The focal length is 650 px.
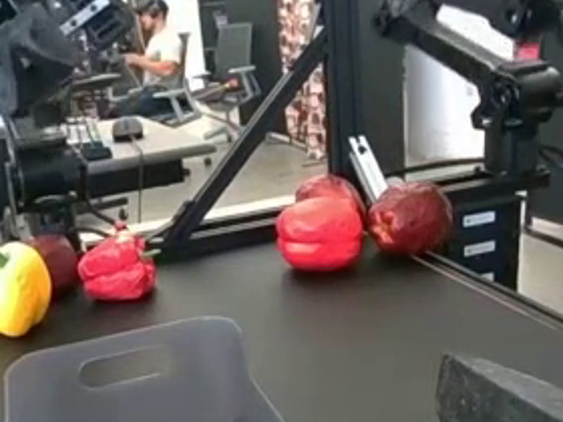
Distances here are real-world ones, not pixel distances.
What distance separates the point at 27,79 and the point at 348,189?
40.3 cm

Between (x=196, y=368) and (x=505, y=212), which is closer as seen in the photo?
(x=196, y=368)

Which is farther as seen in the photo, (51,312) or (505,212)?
(505,212)

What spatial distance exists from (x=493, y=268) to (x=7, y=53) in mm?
708

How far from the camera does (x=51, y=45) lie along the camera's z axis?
500mm

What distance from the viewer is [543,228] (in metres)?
3.558

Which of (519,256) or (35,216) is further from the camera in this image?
(519,256)

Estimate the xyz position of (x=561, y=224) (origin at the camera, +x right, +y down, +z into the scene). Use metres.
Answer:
(1.341, 0.077, 3.494)

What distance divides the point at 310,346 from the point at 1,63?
33.0cm

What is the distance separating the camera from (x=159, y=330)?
1.231 ft

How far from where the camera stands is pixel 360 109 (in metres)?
0.826

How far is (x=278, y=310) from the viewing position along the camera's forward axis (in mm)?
612

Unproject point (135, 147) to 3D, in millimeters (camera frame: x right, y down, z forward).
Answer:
(-276, -119, 1205)

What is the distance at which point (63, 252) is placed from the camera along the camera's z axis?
0.671m

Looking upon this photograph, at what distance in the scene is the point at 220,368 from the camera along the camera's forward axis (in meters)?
0.396

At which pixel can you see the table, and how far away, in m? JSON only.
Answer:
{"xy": [415, 400], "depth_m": 0.452}

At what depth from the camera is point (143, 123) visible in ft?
4.826

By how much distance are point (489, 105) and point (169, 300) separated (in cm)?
52.1
